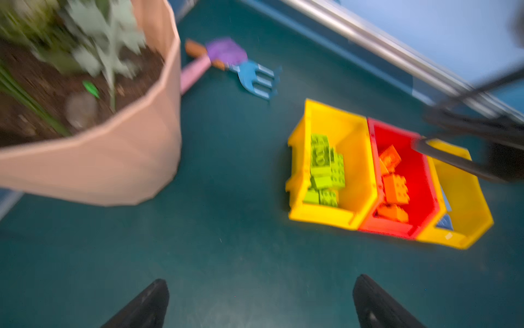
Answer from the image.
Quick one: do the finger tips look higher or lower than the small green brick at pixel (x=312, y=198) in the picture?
lower
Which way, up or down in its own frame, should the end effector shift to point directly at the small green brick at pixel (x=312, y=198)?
down
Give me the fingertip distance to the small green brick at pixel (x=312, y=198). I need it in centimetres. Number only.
21.5
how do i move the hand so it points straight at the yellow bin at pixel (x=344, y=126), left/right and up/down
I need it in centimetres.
right 16.0, up 1.2
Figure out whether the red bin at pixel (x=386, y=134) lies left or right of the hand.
right
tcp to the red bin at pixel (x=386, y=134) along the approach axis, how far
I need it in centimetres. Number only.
27.0
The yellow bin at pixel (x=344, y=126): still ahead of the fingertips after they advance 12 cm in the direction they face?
yes
